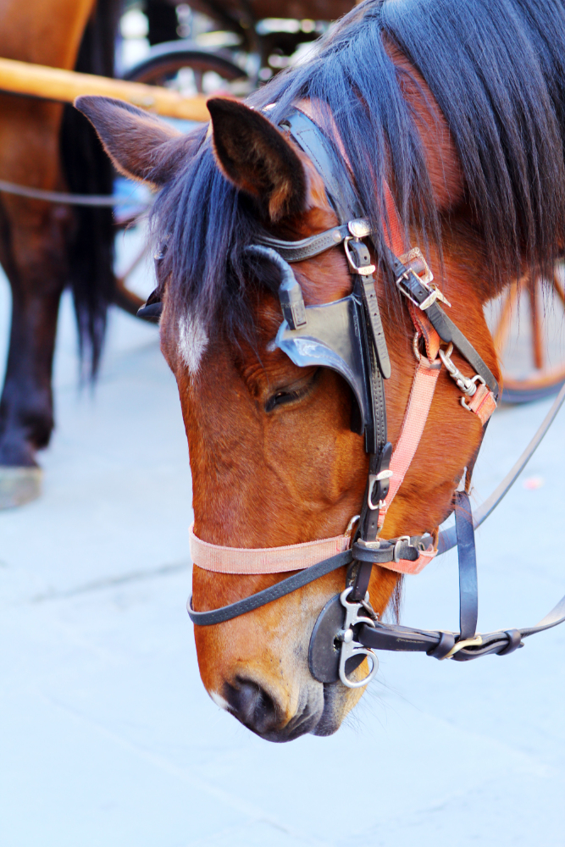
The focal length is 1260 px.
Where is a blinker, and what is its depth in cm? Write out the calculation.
Position in the image: (322, 334)
Opposite edges: (259, 245), (371, 424)
Span in pixels = √((371 - 259)² + (424 - 245)²) = 211 px
Actual span ≈ 22.7 cm
Depth = focal length · actual span / span in pixels = 1260 · 22.7 / 211 = 135.6 cm
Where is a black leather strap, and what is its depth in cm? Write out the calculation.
Position in the image: (269, 592)
Opposite edges: (193, 622), (351, 558)
Span in pixels = √((351 - 193)² + (622 - 558)²) = 170 px
Actual span ≈ 19.2 cm
Depth = focal length · actual span / span in pixels = 1260 · 19.2 / 170 = 142.3 cm
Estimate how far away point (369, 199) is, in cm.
139.5
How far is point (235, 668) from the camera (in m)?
1.419
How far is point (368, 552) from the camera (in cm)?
145.1
